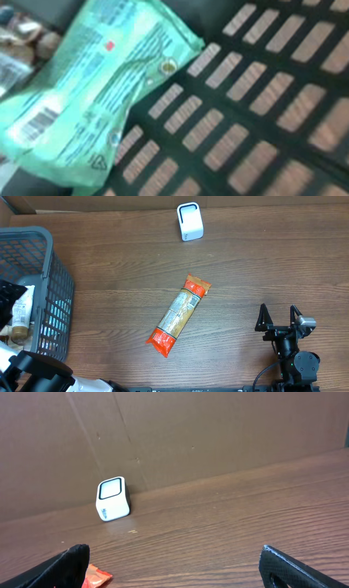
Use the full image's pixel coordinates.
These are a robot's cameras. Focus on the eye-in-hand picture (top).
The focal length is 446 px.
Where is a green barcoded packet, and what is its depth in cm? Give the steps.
Pixel: (99, 73)
Edges: (25, 170), (163, 3)
Apparent span = √((163 - 25)² + (170 - 3)²) = 217 px
True span ≈ 12.6 cm
Distance from the camera = focal length · true span / apparent span = 446 · 12.6 / 217 = 25.9 cm
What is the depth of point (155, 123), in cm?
27.1
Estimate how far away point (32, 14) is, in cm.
27.2
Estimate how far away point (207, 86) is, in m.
0.267
